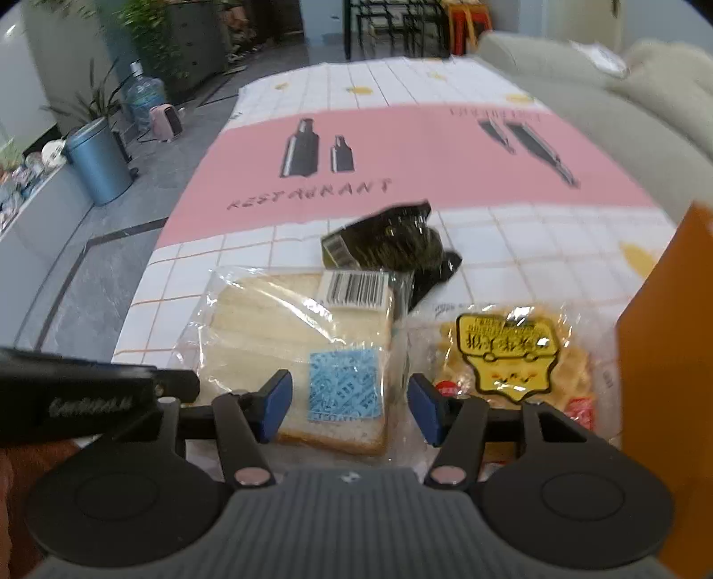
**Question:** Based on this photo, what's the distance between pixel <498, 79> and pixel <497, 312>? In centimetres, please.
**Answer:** 68.5 cm

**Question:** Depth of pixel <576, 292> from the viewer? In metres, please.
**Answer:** 0.209 m

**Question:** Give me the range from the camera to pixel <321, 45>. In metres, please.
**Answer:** 3.086 m

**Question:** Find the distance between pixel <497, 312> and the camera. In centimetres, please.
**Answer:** 16.9 cm

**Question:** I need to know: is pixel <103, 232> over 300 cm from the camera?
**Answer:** no

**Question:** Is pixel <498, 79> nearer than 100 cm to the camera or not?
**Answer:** yes

